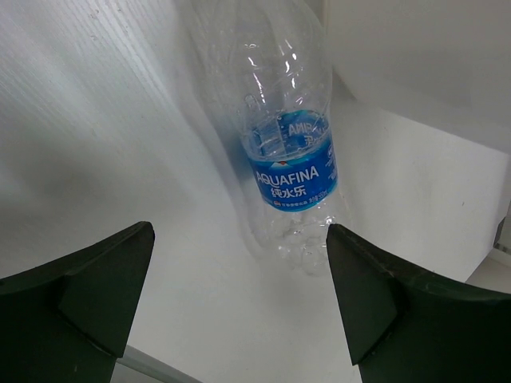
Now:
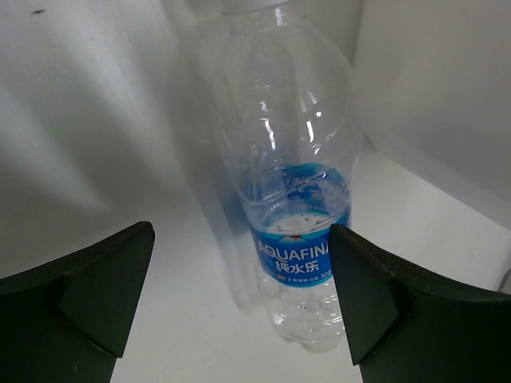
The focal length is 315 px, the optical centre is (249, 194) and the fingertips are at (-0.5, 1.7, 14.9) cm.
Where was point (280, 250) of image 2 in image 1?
[272, 176]
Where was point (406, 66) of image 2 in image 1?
[360, 8]
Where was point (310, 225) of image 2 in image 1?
[295, 152]
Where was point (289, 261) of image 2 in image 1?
[280, 186]
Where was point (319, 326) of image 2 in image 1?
[316, 249]
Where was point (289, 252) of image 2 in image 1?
[279, 177]
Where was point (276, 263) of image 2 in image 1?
[271, 190]
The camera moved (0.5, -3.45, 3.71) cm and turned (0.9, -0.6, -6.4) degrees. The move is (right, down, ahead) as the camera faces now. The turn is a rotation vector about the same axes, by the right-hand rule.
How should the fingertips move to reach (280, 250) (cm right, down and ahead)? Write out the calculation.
Same point in image 1: (272, 176)
Lens distortion: small
Without the rotation = (272, 176) rotated by (-0.9, 0.6, 6.4) degrees = (277, 184)
Disparity in y = 184 − 250 = -66 px
Pixels from centre = 184 − 194 = -10 px
Depth = (focal length × move down − pixels from centre × move ahead) / disparity = (315 × (-3.45) − (-10) × 3.71) / (-66) = (-1086.75 − (-37.1)) / (-66) = -1049.65 / (-66) = 15.9 cm
Right of the camera = (x − centre x) × depth / focal length = (280 − 249) × 15.9 / 315 = 1.6 cm
Down from the camera = (y − centre y) × depth / focal length = (250 − 194) × 15.9 / 315 = 2.8 cm
Offset = (right, down, depth) − fingertips = (1.6, 2.8, 15.9) − (-0.5, 1.7, 14.9) = (2.1, 1.1, 1.0) cm
Is that point where the fingertips would close? maybe
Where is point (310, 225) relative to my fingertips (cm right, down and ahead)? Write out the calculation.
Same point in image 1: (295, 152)
Lens distortion: small
Without the rotation = (295, 152) rotated by (-0.9, 0.6, 6.4) degrees = (302, 163)
Disparity in y = 163 − 225 = -62 px
Pixels from centre = 163 − 194 = -31 px
Depth = (focal length × move down − pixels from centre × move ahead) / disparity = (315 × (-3.45) − (-31) × 3.71) / (-62) = (-1086.75 − (-115.01)) / (-62) = -971.74 / (-62) = 15.7 cm
Right of the camera = (x − centre x) × depth / focal length = (310 − 249) × 15.7 / 315 = 3.0 cm
Down from the camera = (y − centre y) × depth / focal length = (225 − 194) × 15.7 / 315 = 1.5 cm
Offset = (right, down, depth) − fingertips = (3.0, 1.5, 15.7) − (-0.5, 1.7, 14.9) = (3.5, -0.2, 0.8) cm
Is that point where the fingertips would close? maybe
